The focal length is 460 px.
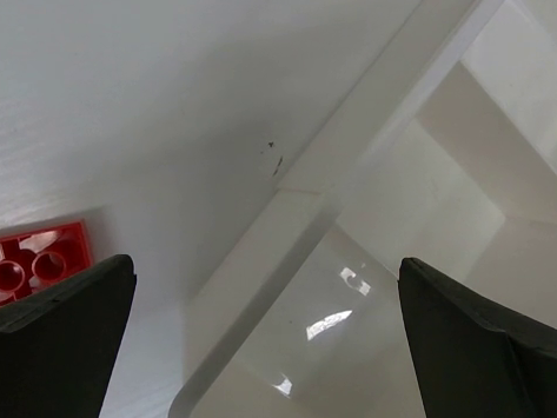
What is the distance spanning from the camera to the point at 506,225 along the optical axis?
0.277 m

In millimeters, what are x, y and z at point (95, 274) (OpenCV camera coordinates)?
(-49, 18, 124)

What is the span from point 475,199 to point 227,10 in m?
0.177

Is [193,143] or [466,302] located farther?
[193,143]

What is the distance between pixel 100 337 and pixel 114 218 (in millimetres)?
100

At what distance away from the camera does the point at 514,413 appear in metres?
0.074

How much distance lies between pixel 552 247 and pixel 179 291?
19.5 cm

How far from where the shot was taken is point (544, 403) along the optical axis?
0.066 meters

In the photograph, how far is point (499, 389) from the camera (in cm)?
8.0

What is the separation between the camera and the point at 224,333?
0.141m

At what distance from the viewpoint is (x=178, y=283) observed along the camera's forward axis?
0.743 feet

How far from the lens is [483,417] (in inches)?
3.38

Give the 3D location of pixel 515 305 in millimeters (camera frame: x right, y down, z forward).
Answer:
(122, 50, 236)

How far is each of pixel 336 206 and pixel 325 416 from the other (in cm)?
15.6

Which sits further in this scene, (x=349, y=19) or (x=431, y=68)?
(x=349, y=19)

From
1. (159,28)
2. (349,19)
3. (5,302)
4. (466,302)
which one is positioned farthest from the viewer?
(349,19)

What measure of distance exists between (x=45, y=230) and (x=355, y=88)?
6.49 inches

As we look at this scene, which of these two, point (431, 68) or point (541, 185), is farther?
point (541, 185)

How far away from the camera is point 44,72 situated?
20.3cm

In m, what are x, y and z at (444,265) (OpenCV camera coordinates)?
(0.098, 0.033, 0.271)

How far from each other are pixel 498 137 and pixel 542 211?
6.2 cm

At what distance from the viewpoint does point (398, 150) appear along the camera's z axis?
0.257 meters

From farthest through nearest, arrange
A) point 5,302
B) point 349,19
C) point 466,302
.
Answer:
point 349,19, point 5,302, point 466,302
